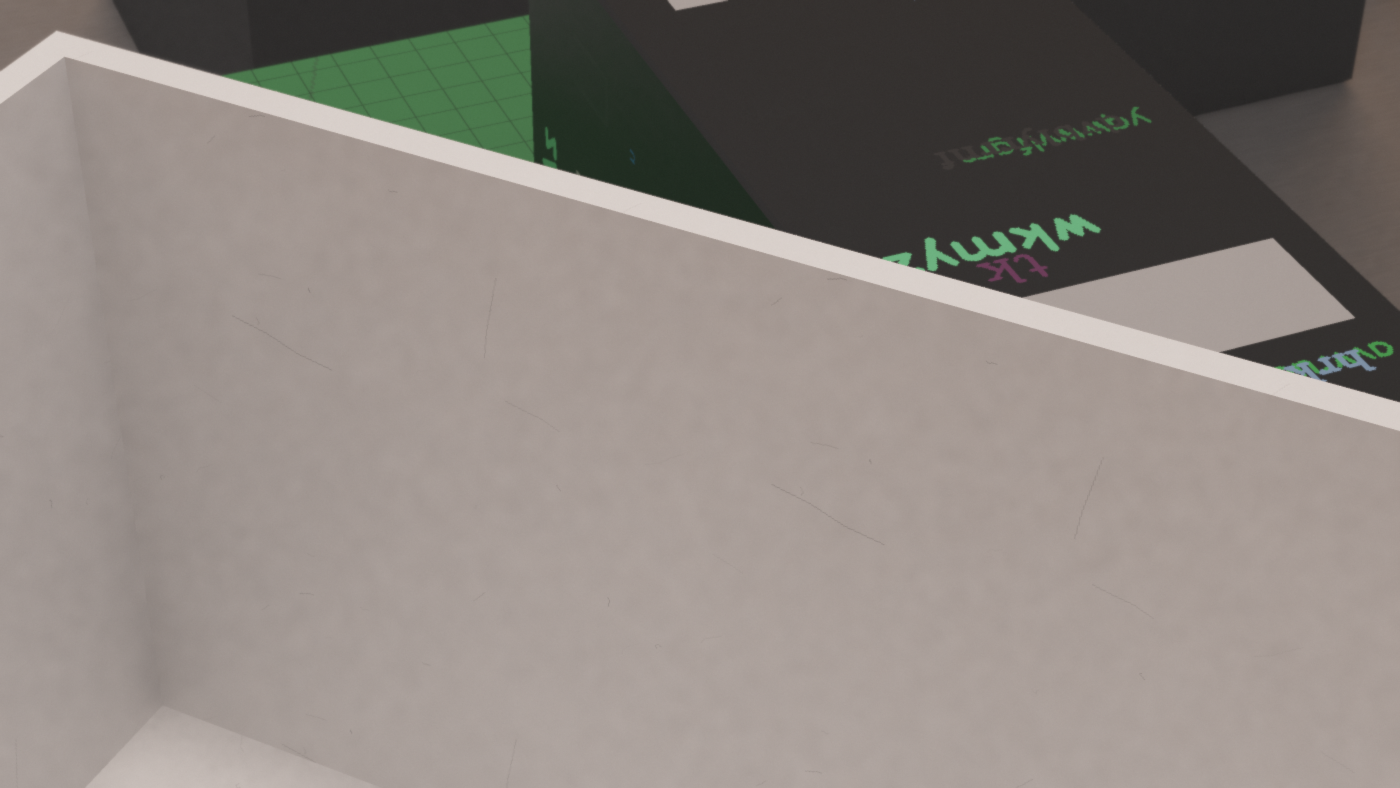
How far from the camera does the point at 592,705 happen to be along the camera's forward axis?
0.381 metres

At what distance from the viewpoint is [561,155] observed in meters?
0.515

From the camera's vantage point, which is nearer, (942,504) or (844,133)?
(942,504)

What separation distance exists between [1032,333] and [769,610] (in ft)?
0.208

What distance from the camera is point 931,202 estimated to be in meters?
0.421

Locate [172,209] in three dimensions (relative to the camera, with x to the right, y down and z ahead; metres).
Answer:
(-0.071, -0.025, 0.364)

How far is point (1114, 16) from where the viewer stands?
71.82 inches

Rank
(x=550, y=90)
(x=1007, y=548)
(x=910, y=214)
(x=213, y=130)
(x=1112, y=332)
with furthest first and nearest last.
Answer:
(x=550, y=90) > (x=910, y=214) > (x=213, y=130) > (x=1007, y=548) > (x=1112, y=332)

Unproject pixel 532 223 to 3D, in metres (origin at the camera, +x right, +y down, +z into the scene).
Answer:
(-0.021, -0.021, 0.336)

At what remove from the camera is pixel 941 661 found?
345 mm

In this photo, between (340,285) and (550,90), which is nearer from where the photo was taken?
(340,285)

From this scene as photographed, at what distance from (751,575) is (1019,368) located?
2.19 inches

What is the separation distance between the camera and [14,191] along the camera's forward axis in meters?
0.355

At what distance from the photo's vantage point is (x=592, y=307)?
33.9cm

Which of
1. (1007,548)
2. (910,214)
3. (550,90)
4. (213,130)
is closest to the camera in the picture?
(1007,548)

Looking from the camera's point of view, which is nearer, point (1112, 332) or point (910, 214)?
point (1112, 332)

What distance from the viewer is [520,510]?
0.365 m

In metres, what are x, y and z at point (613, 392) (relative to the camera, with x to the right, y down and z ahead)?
(-0.011, 0.000, 0.345)

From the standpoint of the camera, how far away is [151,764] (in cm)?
41.7

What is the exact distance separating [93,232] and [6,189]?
22 millimetres

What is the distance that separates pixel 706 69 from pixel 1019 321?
0.153m

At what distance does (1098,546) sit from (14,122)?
5.86 inches

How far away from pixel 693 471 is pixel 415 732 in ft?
0.263
